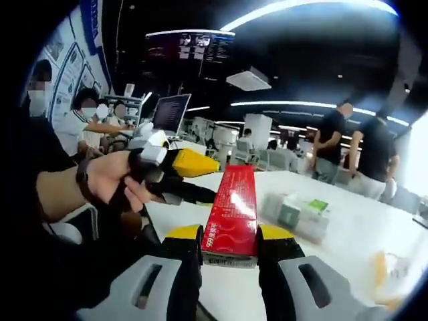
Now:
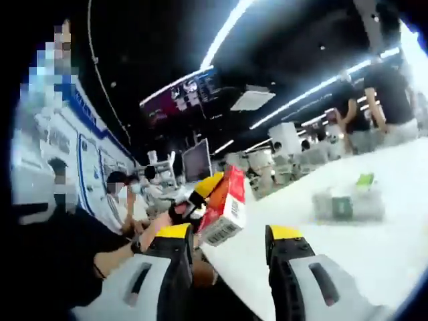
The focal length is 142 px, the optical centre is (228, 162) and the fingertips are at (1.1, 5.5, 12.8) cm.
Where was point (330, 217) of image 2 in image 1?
[275, 220]
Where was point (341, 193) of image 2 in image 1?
[292, 204]
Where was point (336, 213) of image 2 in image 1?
[280, 219]
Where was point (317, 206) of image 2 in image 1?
[266, 205]
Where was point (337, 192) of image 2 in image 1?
[289, 201]
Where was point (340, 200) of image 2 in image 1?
[289, 210]
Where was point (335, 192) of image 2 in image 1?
[287, 200]
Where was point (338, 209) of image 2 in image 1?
[283, 217]
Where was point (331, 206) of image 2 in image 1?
[278, 211]
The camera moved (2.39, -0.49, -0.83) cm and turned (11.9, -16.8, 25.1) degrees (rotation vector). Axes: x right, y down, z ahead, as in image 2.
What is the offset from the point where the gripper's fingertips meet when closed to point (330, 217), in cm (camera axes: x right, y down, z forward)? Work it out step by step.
In image 1: (275, 220)
Lens distortion: too large to triangulate
Depth by eye ≈ 24.6 cm
Right of the camera ≈ 23.5 cm
Down from the camera ≈ 12.5 cm
From the fingertips = (right, down, depth) − fingertips = (23.5, 12.5, 24.6) − (1.1, 5.5, 12.8) = (22.4, 7.0, 11.8) cm
Between the fingers? no
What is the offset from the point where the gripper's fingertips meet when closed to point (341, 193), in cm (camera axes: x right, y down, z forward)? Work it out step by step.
In image 1: (292, 204)
Lens distortion: too large to triangulate
Depth by eye ≈ 22.9 cm
Right of the camera ≈ 24.3 cm
Down from the camera ≈ 6.7 cm
From the fingertips = (right, down, depth) − fingertips = (24.3, 6.7, 22.9) − (1.1, 5.5, 12.8) = (23.2, 1.2, 10.1) cm
Between the fingers? no
